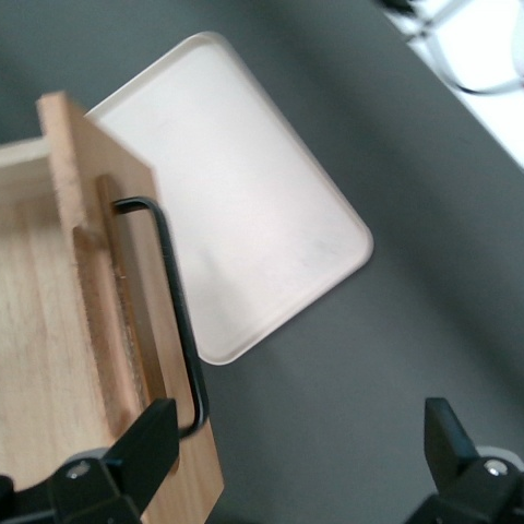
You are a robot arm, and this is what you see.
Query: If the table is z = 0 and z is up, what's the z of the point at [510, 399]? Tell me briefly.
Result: Its height is 0.000 m.
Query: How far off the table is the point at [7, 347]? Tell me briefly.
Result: It's 0.262 m up.
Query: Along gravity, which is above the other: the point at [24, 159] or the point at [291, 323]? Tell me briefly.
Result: It's the point at [24, 159].
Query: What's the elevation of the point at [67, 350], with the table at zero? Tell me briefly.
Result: It's 0.266 m up.
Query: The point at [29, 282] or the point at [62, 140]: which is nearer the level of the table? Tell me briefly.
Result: It's the point at [29, 282].
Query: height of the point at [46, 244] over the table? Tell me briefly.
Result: It's 0.264 m up.
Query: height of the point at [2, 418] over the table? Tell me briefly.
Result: Its height is 0.267 m.
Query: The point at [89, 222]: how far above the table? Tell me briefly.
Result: Its height is 0.352 m.
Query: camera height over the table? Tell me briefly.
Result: It's 0.552 m up.
